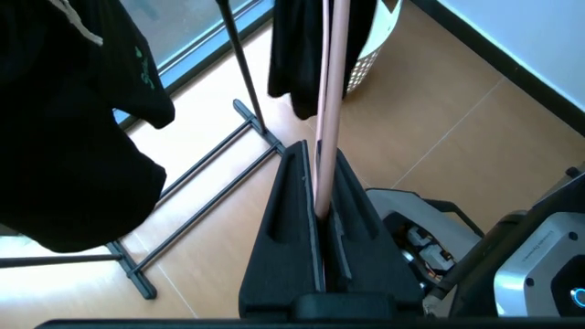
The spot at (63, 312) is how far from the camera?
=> 113.0 centimetres or so.
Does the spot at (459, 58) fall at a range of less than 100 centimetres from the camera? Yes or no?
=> No
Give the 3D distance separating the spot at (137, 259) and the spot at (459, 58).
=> 162.6 centimetres
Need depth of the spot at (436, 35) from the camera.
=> It's roughly 139.4 centimetres from the lens.
